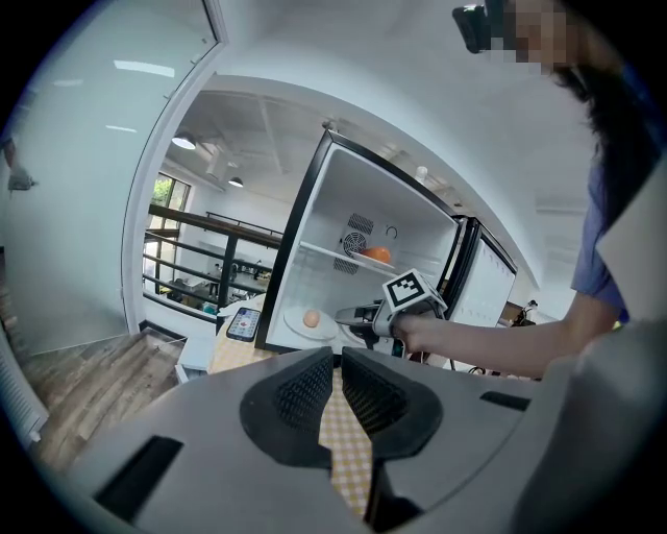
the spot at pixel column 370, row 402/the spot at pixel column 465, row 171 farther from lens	the spot at pixel column 465, row 171
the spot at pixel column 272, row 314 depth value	289 millimetres
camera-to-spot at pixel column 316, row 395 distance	82 millimetres
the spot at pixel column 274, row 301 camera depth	285 millimetres
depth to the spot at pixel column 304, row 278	505 millimetres
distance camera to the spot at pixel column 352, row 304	567 millimetres
